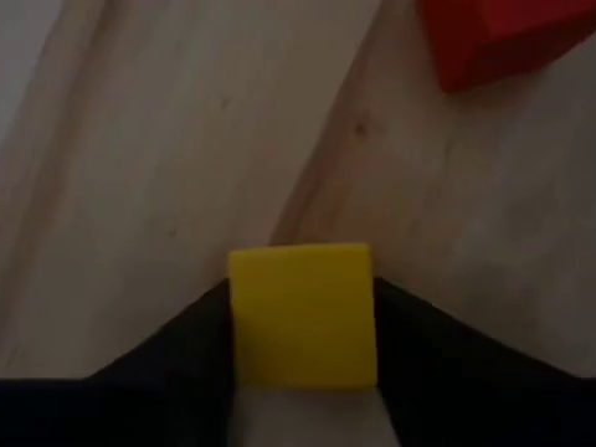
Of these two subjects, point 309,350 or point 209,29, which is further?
point 209,29

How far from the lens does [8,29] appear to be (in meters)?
0.125

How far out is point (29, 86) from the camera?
0.123m

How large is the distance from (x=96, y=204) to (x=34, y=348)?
0.165ft

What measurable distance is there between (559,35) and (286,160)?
0.069 metres

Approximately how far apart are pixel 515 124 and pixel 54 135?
0.137 m

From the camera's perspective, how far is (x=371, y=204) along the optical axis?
115 mm

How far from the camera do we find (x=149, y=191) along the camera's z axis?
0.119 meters

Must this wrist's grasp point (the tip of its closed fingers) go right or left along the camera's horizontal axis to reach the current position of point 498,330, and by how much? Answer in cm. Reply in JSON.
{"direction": "right", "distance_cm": 5.2}

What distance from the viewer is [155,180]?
11.9 cm

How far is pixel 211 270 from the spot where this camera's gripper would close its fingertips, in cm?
2.9

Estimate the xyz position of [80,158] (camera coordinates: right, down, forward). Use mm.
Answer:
(-69, -21, 121)

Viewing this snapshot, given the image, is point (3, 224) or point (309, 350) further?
point (3, 224)

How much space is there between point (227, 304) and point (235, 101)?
0.207ft

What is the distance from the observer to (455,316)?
0.112 metres

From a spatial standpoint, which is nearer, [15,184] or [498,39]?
[498,39]

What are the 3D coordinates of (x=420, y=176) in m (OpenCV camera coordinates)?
(0.034, -0.013, 0.114)

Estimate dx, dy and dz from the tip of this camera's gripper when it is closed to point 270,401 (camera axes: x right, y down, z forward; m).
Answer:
(-0.009, 0.031, 0.005)

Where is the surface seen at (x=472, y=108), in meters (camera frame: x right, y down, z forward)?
(0.048, -0.031, 0.114)

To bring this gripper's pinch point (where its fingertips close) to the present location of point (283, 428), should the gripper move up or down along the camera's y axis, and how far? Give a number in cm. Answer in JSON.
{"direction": "down", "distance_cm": 3.9}

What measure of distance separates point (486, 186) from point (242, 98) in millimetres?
73

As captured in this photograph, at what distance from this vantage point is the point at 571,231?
11.1 centimetres

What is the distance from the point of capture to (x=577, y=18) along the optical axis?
86mm

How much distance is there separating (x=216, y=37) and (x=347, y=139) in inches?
1.98

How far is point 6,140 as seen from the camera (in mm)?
123
